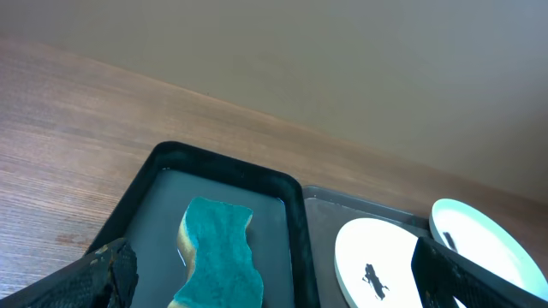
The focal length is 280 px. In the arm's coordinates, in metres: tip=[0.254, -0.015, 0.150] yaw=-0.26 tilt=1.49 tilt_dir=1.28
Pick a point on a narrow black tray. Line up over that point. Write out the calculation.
Narrow black tray: at (185, 172)
Going straight down, the gripper lands: below the picture
Offset right in the picture ≈ -0.060 m
Offset up in the picture ≈ 0.227 m
Picture right, in the arm's axes = (cos(yaw), sin(yaw)) = (cos(-0.26), sin(-0.26)) = (0.966, -0.257)
Picture up, in the arm's axes = (-sin(yaw), cos(yaw)) = (0.257, 0.966)
Move = offset right × picture right + offset up × picture up = -0.060 × (0.966, -0.257) + 0.227 × (0.257, 0.966) = (0.000, 0.235) m
Target = tip + move = (0.254, -0.015) + (0.000, 0.235) = (0.254, 0.220) m
Length of the move = √(0.000² + 0.235²) = 0.235 m
Already lined up (within 0.02 m)? 0.235 ≥ 0.02, so no
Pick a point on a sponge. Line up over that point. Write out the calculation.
Sponge: at (223, 285)
Going straight down, the gripper lands: below the picture
Offset right in the picture ≈ 0.008 m
Offset up in the picture ≈ 0.069 m
Picture right, in the arm's axes = (cos(yaw), sin(yaw)) = (cos(-0.26), sin(-0.26)) = (0.966, -0.257)
Picture up, in the arm's axes = (-sin(yaw), cos(yaw)) = (0.257, 0.966)
Move = offset right × picture right + offset up × picture up = 0.008 × (0.966, -0.257) + 0.069 × (0.257, 0.966) = (0.025, 0.065) m
Target = tip + move = (0.254, -0.015) + (0.025, 0.065) = (0.279, 0.050) m
Length of the move = √(0.025² + 0.065²) = 0.070 m
Already lined up (within 0.02 m)? 0.070 ≥ 0.02, so no
